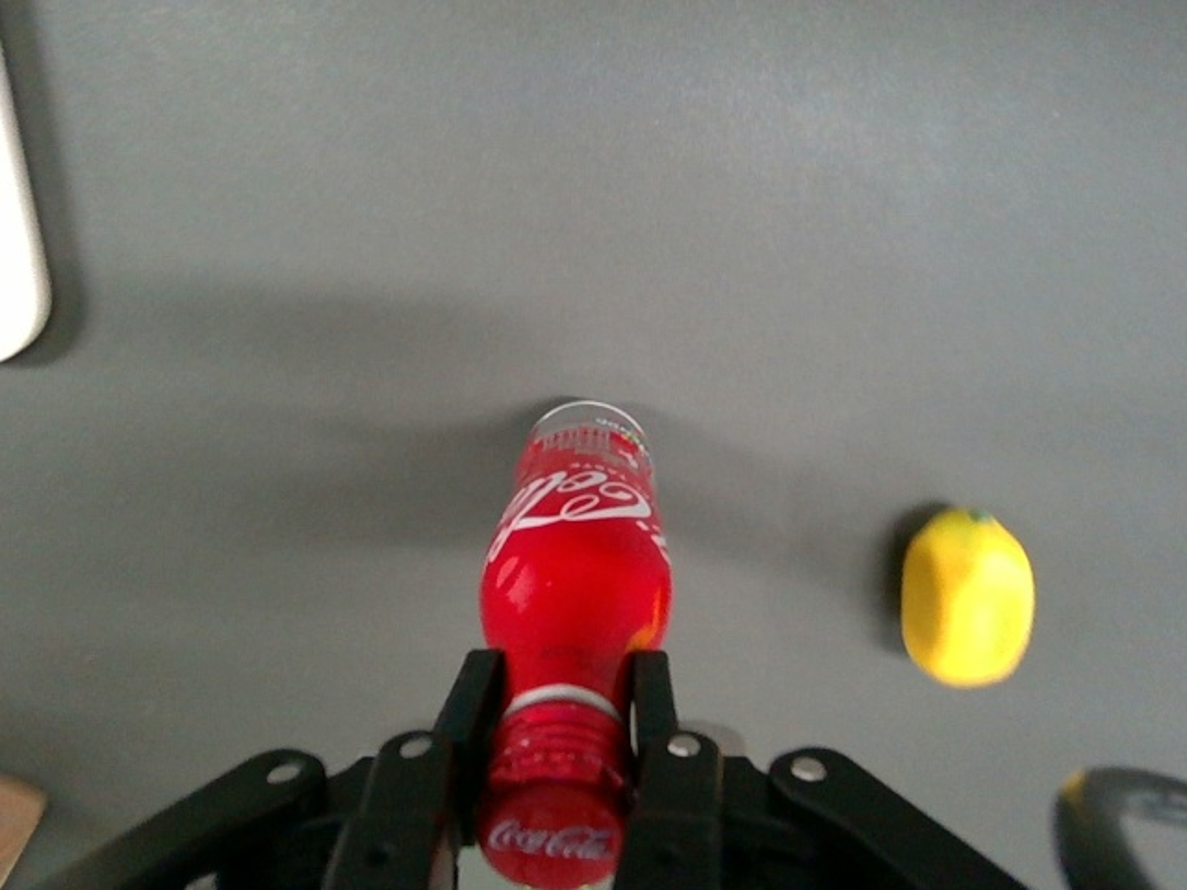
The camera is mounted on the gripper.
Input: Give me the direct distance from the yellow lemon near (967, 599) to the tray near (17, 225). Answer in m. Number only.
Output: 0.401
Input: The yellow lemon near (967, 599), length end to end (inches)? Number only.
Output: 3.1
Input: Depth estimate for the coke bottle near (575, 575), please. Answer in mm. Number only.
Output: 158
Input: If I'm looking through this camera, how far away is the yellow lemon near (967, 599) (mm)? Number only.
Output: 290
